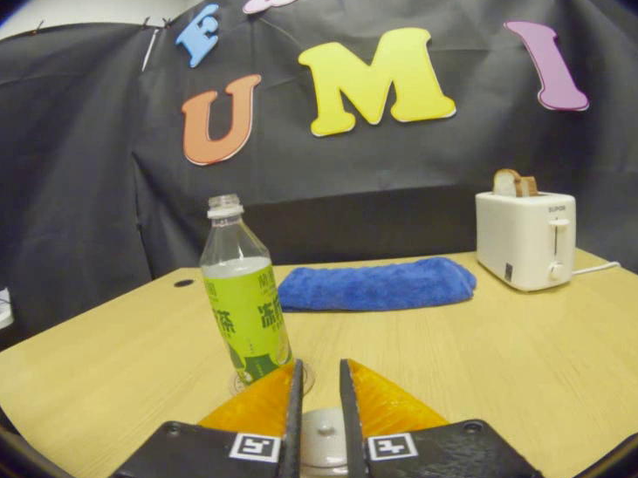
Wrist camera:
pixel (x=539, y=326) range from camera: 252mm
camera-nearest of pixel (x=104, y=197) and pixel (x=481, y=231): pixel (x=481, y=231)
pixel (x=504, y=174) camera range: 437mm
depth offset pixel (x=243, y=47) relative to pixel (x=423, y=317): 347mm
